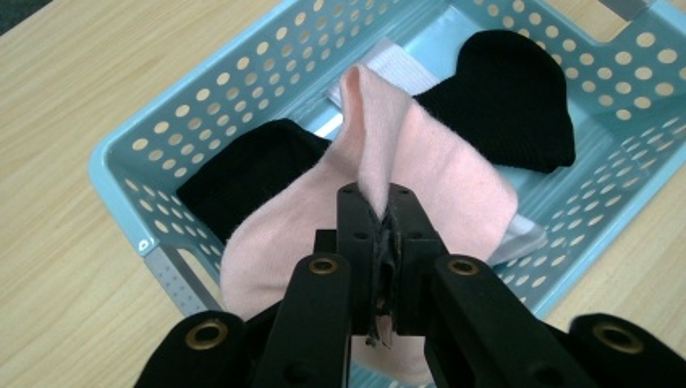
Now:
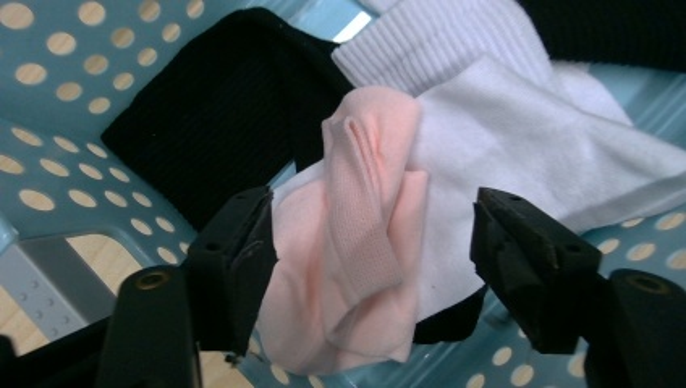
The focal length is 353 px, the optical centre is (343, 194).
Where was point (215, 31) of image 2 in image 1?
[258, 131]
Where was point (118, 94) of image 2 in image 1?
[193, 165]
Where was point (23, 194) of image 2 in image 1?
[156, 222]
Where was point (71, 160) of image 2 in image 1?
[168, 205]
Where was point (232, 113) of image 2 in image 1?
[263, 181]
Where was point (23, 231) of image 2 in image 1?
[161, 241]
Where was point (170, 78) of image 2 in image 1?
[225, 157]
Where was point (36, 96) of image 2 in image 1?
[153, 166]
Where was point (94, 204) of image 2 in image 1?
[183, 232]
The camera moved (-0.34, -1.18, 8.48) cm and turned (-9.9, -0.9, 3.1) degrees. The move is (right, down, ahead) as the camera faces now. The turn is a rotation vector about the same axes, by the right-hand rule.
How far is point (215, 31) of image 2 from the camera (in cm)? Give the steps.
In image 1: (258, 131)
Lens distortion: small
Corrected for the turn = (258, 131) rotated by (9.9, 0.9, -3.1) degrees = (255, 71)
Parallax in x = 255 − 215 = 40 px
Pixels from centre = 255 − 343 = -88 px
Depth = (focal length × move right − pixels from centre × move ahead) / parallax = (353 × (-0.34) − (-88) × 8.48) / 40 = (-120.02 − (-746.24)) / 40 = 626.22 / 40 = 15.7 cm
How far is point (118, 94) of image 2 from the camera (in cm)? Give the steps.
In image 1: (193, 165)
Lens distortion: small
Corrected for the turn = (193, 165) rotated by (9.9, 0.9, -3.1) degrees = (192, 111)
Parallax in x = 192 − 118 = 74 px
Pixels from centre = 192 − 343 = -151 px
Depth = (focal length × move right − pixels from centre × move ahead) / parallax = (353 × (-0.34) − (-151) × 8.48) / 74 = (-120.02 − (-1280.48)) / 74 = 1160.46 / 74 = 15.7 cm
